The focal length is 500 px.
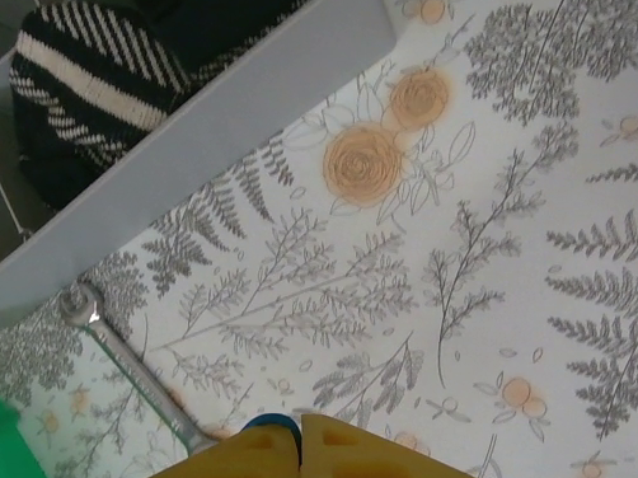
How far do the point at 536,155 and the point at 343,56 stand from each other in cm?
9.8

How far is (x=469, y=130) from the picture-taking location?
23.7 cm

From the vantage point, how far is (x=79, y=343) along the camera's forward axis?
0.302 m

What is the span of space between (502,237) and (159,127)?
15.8 centimetres

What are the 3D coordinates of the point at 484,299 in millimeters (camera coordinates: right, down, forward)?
(77, 28, 233)

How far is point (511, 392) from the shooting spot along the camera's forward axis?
0.228 metres

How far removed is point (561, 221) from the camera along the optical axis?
22.4cm

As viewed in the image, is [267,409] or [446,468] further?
[267,409]

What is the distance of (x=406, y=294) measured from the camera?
243mm

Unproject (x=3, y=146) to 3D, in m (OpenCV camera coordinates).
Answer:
(-0.152, -0.044, 0.231)

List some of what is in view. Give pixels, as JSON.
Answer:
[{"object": "blue strand", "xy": [270, 418]}]

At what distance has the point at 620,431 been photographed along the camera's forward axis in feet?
0.706

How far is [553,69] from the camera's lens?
0.744ft

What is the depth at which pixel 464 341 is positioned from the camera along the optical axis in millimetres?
235

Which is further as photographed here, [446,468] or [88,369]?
[88,369]

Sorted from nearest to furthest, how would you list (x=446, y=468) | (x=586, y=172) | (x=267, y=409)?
1. (x=446, y=468)
2. (x=586, y=172)
3. (x=267, y=409)

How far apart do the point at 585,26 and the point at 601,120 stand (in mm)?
42
